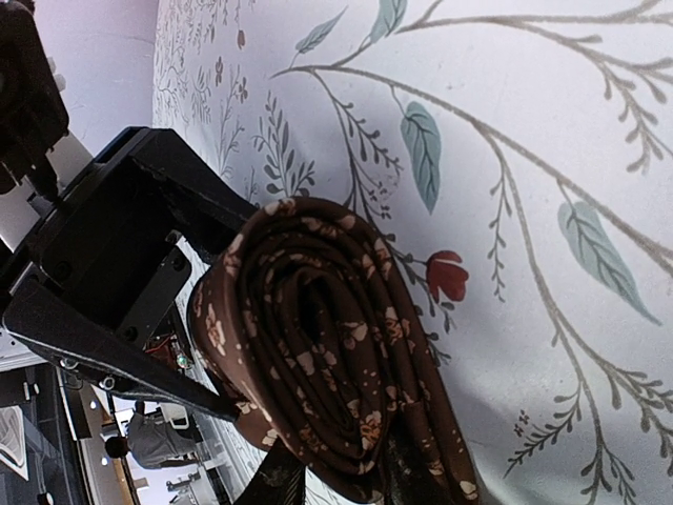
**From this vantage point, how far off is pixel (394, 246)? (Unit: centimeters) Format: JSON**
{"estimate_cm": 8.5}

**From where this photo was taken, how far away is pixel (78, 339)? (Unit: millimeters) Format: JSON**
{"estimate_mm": 82}

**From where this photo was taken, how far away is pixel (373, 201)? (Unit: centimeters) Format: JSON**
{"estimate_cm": 8.9}

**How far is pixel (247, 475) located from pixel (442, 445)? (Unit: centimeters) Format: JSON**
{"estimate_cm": 36.6}

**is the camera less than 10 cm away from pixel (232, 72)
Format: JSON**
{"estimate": false}

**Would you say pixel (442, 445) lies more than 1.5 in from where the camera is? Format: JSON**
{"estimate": true}

